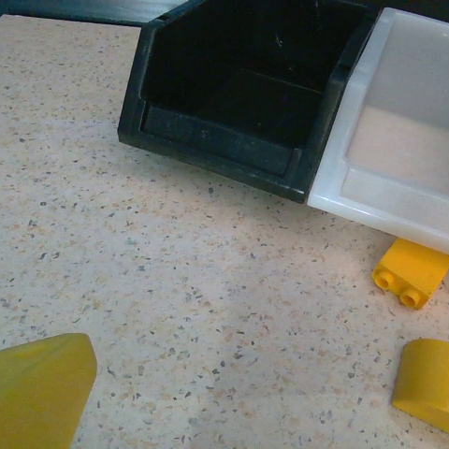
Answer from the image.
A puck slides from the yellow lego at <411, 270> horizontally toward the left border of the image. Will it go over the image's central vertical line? yes
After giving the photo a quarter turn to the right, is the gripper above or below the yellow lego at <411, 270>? above
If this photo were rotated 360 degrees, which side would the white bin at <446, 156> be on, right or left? right
